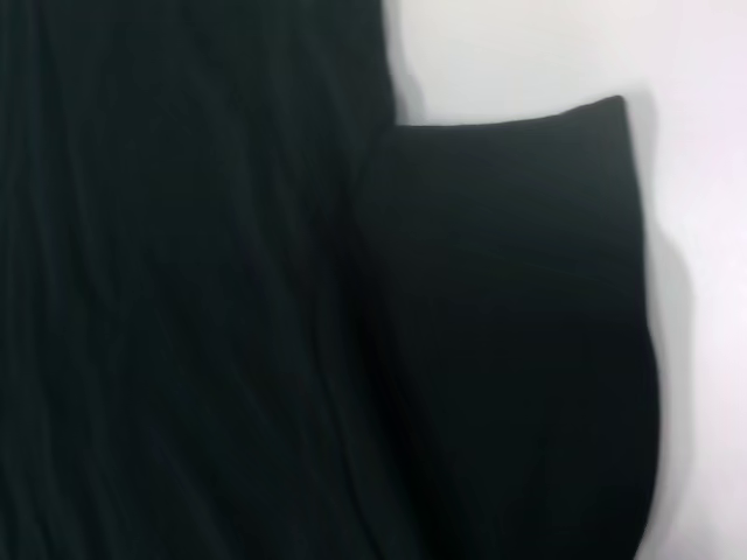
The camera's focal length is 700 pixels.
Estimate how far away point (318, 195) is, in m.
0.268
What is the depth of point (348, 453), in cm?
23.9
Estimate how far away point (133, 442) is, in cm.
29.7
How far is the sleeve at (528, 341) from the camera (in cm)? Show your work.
Real size ~ 8.0 cm
Endpoints: (397, 359), (648, 325)
Size in pixels = sqrt((648 - 397)**2 + (359 - 325)**2) = 253 px
Distance from the camera = focal length * real size / size in pixels = 700 * 8.0 / 253 = 22.1 cm
